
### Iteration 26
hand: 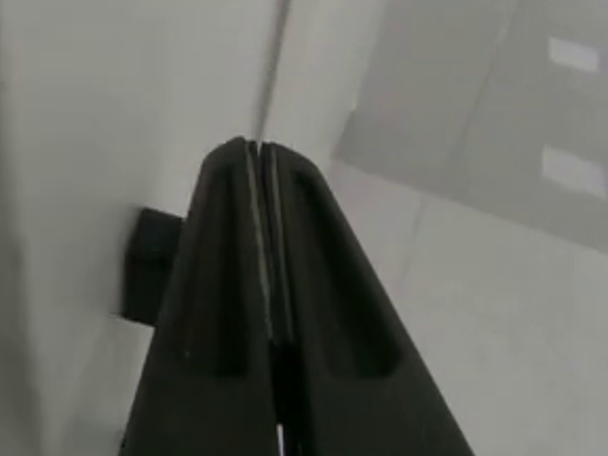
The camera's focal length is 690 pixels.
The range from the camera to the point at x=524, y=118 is 1104 mm.
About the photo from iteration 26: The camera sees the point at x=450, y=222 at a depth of 1203 mm.

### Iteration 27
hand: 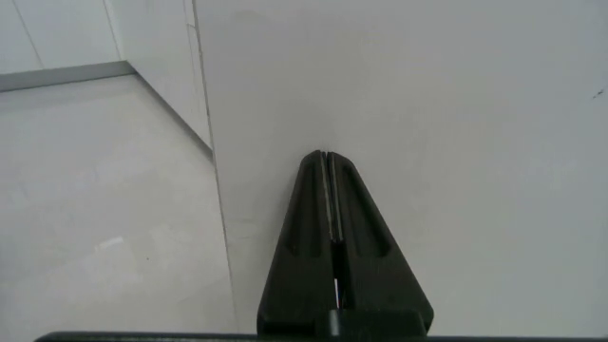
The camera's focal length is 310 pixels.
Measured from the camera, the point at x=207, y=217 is 1104 mm away.
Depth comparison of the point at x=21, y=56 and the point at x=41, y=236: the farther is the point at x=21, y=56.
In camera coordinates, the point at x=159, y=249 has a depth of 976 mm.
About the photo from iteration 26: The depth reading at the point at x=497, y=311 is 1104 mm.
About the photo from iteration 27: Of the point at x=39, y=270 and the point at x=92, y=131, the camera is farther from the point at x=92, y=131.
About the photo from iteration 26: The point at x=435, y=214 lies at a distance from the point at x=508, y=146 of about 162 mm.
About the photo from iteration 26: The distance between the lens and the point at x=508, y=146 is 1142 mm.
